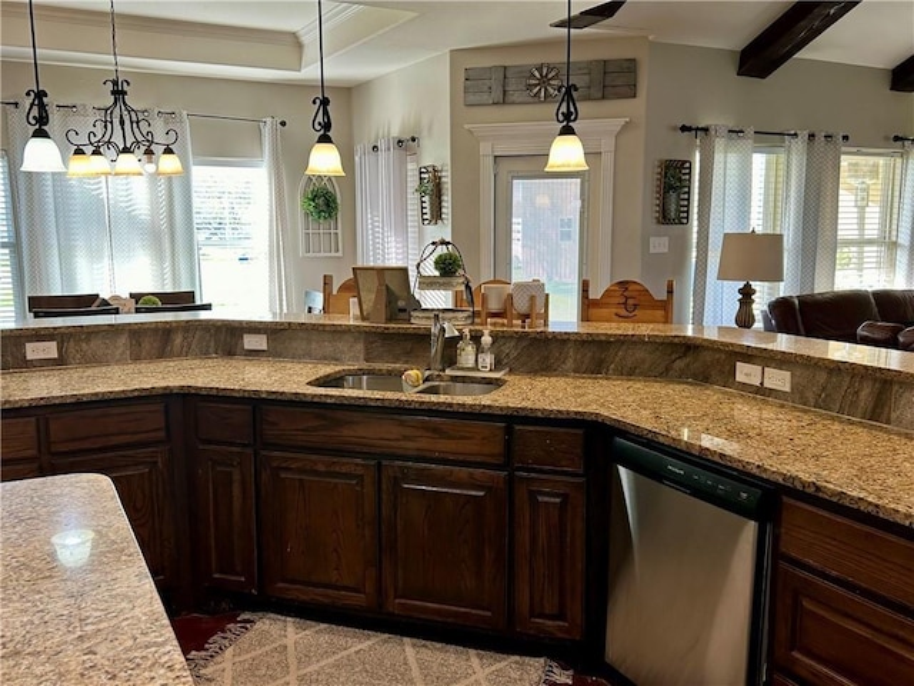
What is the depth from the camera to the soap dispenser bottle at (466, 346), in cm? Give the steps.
Opposite edges: (468, 328), (465, 369)
Actual size across the view ~ 16.4 cm
Size in pixels = sqrt((468 - 465)**2 + (369 - 328)**2) = 41 px
Focal length ~ 740 px
Depth = focal length * actual size / size in pixels = 740 * 16.4 / 41 = 296.0 cm
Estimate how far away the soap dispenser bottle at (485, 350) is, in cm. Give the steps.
Opposite edges: (486, 329), (486, 371)
Actual size across the view ~ 16.9 cm
Size in pixels = 371 - 329 = 42 px
Depth = focal length * actual size / size in pixels = 740 * 16.9 / 42 = 297.8 cm
